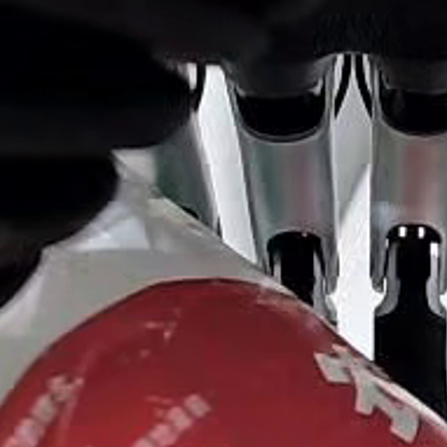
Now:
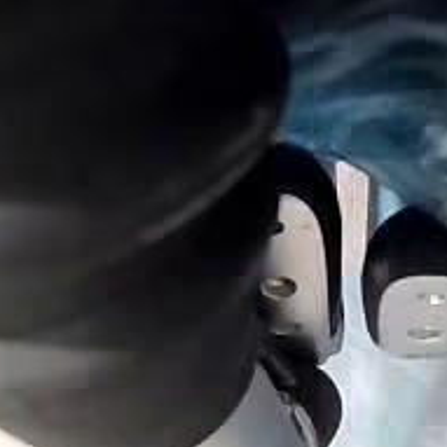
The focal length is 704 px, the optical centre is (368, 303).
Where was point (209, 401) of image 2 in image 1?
on the gripper
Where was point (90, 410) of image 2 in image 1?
on the gripper
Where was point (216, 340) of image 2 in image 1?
on the gripper
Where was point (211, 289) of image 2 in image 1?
on the gripper
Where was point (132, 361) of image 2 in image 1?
on the gripper
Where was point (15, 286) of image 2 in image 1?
on the gripper
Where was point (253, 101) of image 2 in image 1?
on the gripper
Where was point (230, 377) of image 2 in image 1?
on the gripper
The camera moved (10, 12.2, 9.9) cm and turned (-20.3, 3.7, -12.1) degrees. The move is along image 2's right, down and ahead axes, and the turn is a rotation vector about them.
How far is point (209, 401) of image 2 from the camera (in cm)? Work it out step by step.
Match in image 1: it moves with the camera, so can't triangulate
Depth by eye ≈ 7.9 cm
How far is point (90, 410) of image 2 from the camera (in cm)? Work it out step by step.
Match in image 1: it moves with the camera, so can't triangulate
Depth by eye ≈ 6.8 cm
